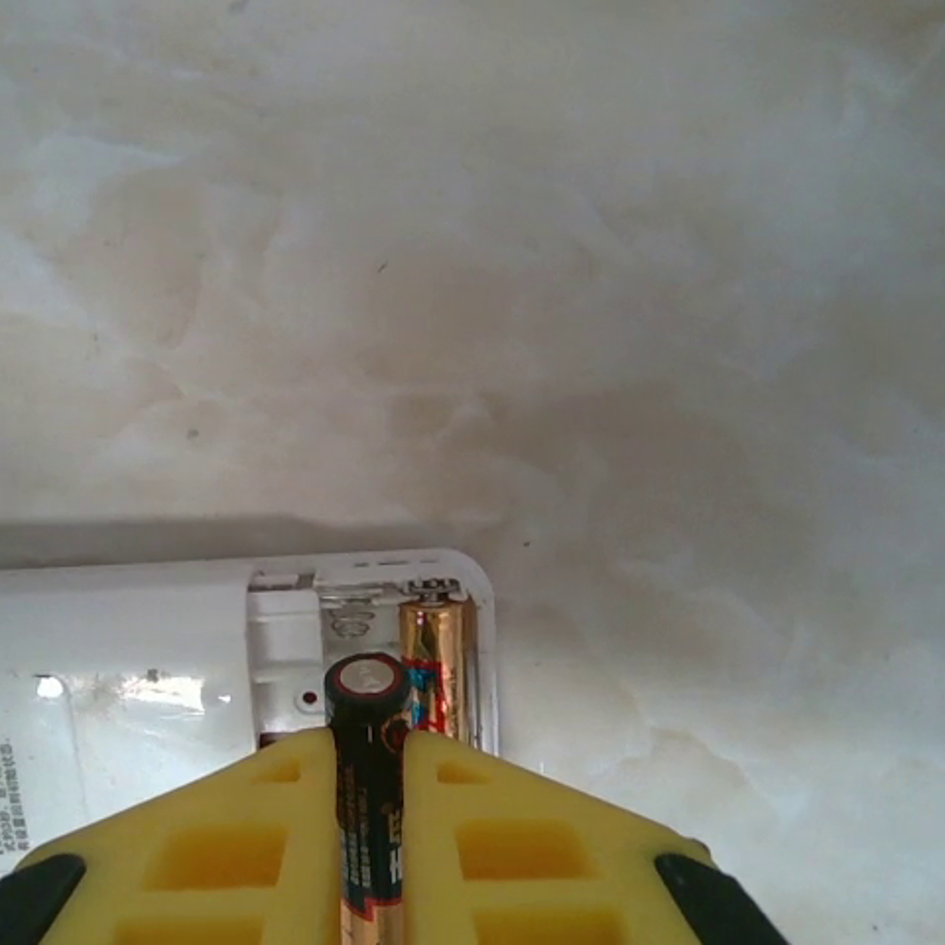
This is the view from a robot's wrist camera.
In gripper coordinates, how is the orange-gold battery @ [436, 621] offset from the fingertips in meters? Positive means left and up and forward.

(-0.010, 0.004, 0.025)

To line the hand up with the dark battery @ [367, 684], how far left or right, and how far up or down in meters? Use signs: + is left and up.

(0.000, 0.004)

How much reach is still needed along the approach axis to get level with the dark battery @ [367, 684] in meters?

0.012

